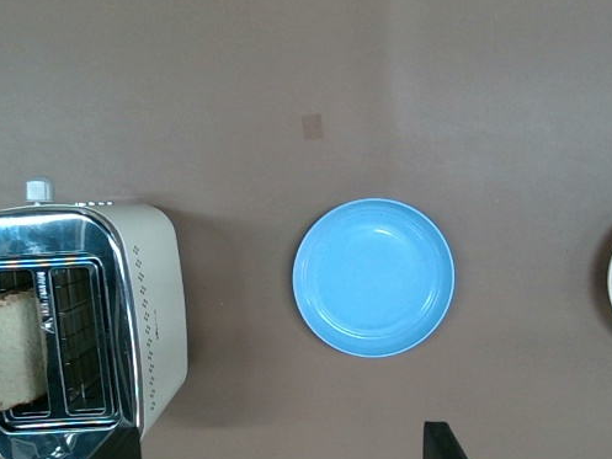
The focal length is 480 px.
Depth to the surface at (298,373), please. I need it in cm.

61.8 centimeters

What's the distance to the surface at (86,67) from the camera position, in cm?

59.6 centimeters

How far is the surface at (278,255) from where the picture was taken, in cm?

60.8 centimeters

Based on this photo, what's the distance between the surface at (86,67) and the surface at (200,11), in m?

0.155 meters

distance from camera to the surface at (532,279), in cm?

60.2 centimeters

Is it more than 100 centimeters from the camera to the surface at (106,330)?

no

